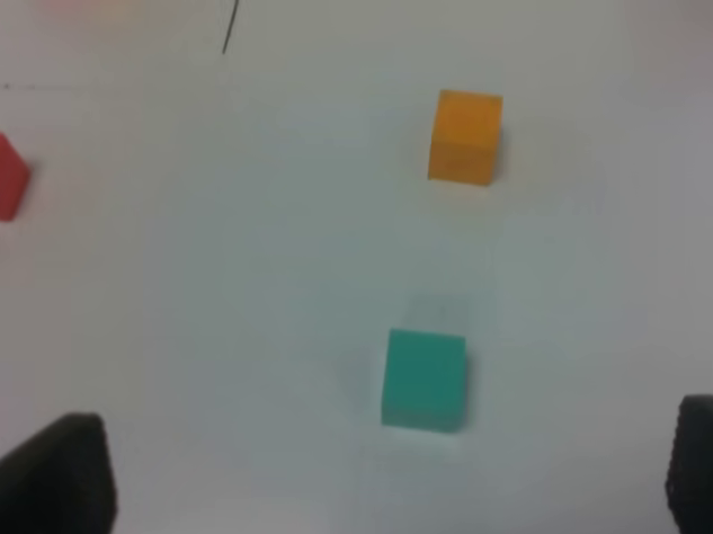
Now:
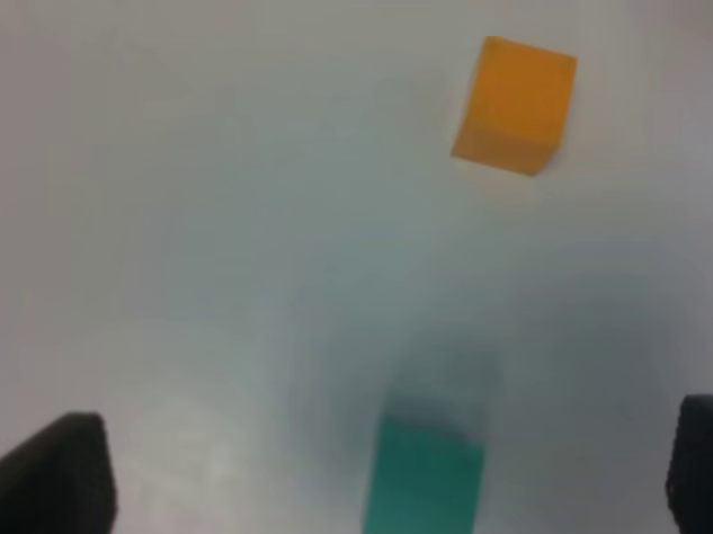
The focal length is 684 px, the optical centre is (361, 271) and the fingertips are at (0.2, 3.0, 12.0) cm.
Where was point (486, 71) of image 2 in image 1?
[442, 109]
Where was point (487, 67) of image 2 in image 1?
[443, 107]
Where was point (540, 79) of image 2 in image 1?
[478, 110]
